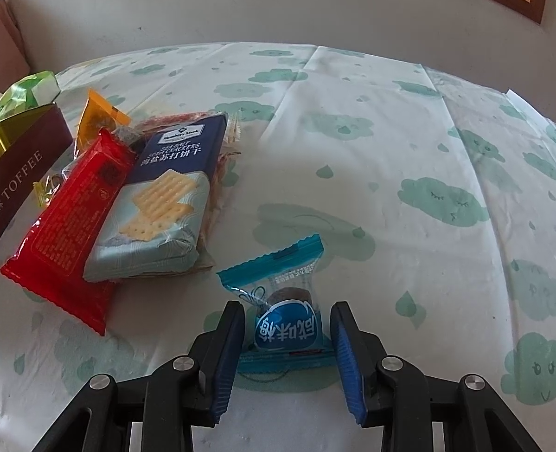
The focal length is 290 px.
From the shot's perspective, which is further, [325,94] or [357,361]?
[325,94]

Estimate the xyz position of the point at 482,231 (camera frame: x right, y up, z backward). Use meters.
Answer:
(0.137, -0.003, -0.157)

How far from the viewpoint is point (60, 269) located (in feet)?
0.346

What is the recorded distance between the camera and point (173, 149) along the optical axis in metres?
0.152

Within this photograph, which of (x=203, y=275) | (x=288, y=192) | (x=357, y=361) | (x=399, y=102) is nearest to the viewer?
(x=357, y=361)

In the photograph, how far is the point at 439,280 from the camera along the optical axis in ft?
0.446

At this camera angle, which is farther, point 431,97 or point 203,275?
point 431,97

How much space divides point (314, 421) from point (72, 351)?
0.126 metres

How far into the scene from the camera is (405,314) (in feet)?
0.411

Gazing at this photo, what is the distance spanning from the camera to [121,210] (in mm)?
126

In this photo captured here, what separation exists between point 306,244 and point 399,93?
10.88 inches

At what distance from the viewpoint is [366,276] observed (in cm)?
14.0

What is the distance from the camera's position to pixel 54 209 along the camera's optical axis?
0.366ft

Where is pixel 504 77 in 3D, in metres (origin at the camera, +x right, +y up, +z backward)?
(0.874, 0.592, -0.737)

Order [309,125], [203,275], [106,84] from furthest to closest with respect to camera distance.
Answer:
1. [106,84]
2. [309,125]
3. [203,275]

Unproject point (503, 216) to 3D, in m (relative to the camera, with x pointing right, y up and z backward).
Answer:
(0.168, 0.009, -0.165)

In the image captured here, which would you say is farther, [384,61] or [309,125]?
[384,61]

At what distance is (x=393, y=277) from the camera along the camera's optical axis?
0.139 metres

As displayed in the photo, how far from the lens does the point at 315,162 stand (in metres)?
0.200

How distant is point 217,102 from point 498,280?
28.7 cm

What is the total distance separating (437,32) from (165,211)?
3.691 ft

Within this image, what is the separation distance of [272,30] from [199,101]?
92.9cm

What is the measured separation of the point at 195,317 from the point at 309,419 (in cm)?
7.0
